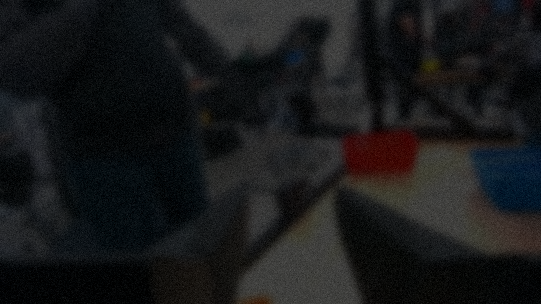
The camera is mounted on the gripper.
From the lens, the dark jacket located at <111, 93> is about 56.0 cm away.
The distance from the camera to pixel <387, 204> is 45.3 cm.
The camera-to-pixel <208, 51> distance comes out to 68.7 cm.
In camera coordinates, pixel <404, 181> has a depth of 52.0 cm.
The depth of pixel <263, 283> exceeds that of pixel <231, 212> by 25.5 cm.
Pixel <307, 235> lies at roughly 40.9 cm from the camera.
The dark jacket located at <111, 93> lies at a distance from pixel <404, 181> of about 60.8 cm.
